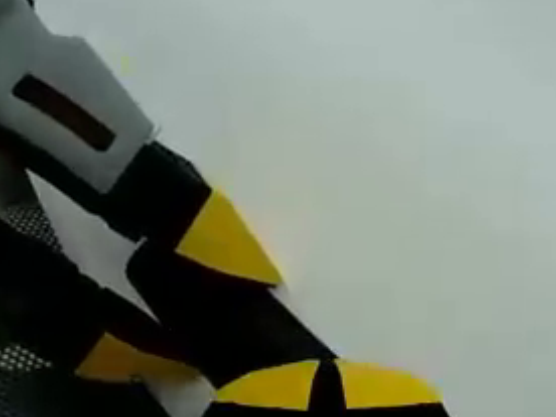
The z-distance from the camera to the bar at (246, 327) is 14.1 centimeters.
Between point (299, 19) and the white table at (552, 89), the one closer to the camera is the white table at (552, 89).
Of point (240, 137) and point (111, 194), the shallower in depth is point (111, 194).
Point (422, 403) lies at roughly 8.2 centimeters from the camera.
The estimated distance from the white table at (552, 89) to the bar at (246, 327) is 14.2 centimeters.
